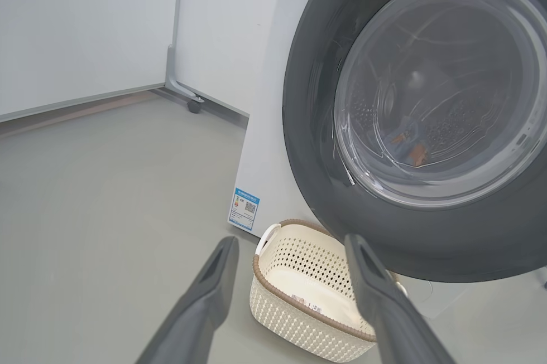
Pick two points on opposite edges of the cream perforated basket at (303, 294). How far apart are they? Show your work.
Real span ≈ 25.1 cm
Endpoints: (278, 224), (326, 358)
Apparent span = √((326 - 278)² + (358 - 224)²) = 142 px
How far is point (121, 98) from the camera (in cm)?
110.8
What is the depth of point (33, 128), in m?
0.774
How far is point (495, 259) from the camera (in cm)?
33.9
